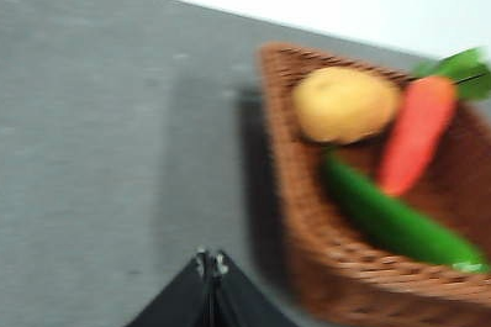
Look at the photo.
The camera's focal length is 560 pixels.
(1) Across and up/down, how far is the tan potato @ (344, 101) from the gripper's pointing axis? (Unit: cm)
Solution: Right by 10.2 centimetres and down by 3.9 centimetres
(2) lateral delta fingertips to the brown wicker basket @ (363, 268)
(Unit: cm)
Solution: Right by 6.8 centimetres
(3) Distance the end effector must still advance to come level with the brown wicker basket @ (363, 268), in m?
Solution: 0.104 metres
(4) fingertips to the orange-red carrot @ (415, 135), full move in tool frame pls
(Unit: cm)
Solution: Right by 15.6 centimetres, down by 6.3 centimetres and forward by 29.4 centimetres
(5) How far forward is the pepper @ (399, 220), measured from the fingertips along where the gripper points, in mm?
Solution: 193 millimetres
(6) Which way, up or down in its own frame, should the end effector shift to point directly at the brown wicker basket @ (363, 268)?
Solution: Down
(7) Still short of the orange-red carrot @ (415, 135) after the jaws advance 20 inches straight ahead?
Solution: No
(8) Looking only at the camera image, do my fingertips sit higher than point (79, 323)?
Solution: Yes
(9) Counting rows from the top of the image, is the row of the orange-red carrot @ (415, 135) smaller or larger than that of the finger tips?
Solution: Smaller
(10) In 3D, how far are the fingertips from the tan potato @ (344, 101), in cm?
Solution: 31.9 centimetres
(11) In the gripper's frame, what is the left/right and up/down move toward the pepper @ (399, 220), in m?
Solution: Right by 0.115 metres and down by 0.085 metres
